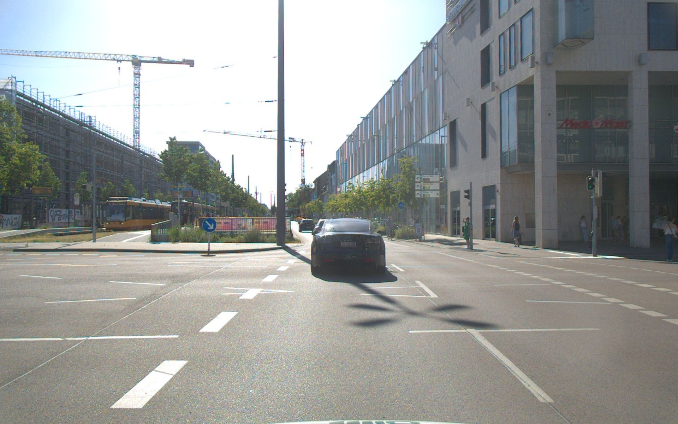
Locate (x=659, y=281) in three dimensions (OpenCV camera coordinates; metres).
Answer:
(7.24, 1.60, 13.09)

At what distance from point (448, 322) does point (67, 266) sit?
13.1 meters

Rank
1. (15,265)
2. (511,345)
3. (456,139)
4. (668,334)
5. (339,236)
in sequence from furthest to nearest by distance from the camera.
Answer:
(456,139) → (15,265) → (339,236) → (668,334) → (511,345)

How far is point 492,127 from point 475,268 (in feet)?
74.0

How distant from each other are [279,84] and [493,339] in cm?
2546

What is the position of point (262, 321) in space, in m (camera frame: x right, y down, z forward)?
(-1.17, 1.53, 8.13)

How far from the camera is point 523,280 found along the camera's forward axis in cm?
1348

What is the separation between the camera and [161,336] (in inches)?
279

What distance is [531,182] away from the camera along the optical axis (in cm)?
3679

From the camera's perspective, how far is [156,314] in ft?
28.7

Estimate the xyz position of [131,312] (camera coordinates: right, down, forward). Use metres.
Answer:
(-3.27, 1.52, 8.76)

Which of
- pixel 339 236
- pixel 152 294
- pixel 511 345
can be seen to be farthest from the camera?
pixel 339 236

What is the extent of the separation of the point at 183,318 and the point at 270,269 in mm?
8345

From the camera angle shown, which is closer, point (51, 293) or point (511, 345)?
point (511, 345)

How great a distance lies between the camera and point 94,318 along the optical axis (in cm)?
830

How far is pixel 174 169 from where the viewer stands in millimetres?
35841

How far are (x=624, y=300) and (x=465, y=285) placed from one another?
10.5 feet

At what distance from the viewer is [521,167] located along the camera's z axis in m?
34.4

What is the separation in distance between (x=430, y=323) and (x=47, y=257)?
689 inches

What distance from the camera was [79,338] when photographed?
6924mm

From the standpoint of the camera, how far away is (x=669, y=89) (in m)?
34.6

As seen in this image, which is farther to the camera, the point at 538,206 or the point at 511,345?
the point at 538,206

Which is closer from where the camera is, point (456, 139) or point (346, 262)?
point (346, 262)
